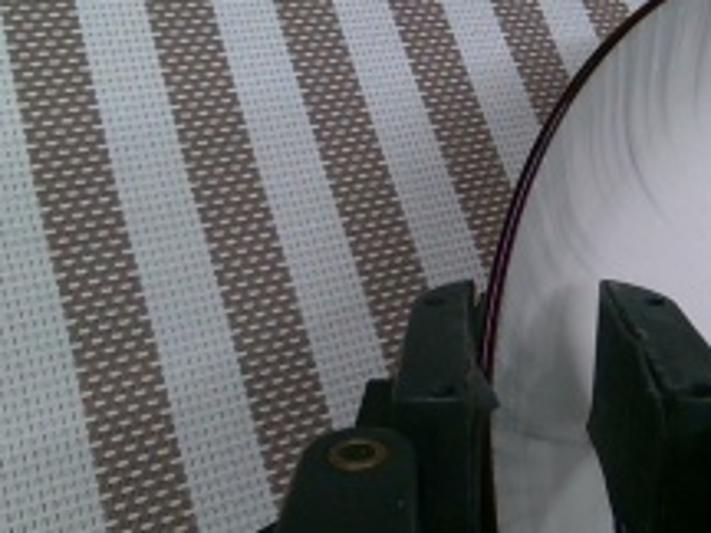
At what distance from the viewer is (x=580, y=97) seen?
0.098 m

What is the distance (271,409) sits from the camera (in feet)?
0.378

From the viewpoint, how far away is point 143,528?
0.107m

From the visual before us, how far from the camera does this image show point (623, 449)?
8.0 cm

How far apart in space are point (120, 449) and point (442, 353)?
0.055 metres

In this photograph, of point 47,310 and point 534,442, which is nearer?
point 534,442

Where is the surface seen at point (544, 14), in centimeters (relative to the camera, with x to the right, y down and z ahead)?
(4.2, -5.5, 15.5)

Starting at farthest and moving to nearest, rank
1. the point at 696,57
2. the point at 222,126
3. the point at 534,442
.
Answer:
the point at 222,126, the point at 696,57, the point at 534,442

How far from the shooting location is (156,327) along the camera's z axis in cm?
11.8

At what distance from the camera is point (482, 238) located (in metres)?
0.132

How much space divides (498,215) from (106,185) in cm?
6.8

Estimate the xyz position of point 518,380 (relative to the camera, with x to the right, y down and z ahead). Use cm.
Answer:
(2.2, 1.5, 9.2)

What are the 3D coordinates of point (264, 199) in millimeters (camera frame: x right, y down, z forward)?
(-15, -11, 129)

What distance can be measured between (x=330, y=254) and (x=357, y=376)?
2.2cm

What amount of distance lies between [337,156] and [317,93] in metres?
0.013

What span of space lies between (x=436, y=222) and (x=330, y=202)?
1.9 centimetres

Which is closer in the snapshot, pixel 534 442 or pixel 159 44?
pixel 534 442

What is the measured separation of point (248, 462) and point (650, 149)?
8.2cm

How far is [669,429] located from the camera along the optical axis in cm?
6.8

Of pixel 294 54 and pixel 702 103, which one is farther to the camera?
pixel 294 54

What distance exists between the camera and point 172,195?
0.415 feet

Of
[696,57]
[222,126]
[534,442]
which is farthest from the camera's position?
[222,126]

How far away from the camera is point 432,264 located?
129 millimetres
